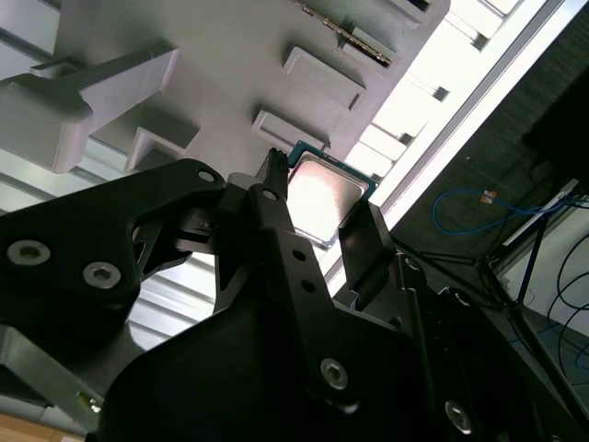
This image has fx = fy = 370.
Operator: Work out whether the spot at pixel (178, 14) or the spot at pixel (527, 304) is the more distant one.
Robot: The spot at pixel (527, 304) is further.
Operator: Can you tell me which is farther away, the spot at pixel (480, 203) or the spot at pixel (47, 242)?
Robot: The spot at pixel (480, 203) is farther.
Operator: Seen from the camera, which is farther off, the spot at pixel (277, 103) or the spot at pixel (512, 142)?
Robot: The farther one is the spot at pixel (512, 142).
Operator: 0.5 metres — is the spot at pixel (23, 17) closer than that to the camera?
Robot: Yep.
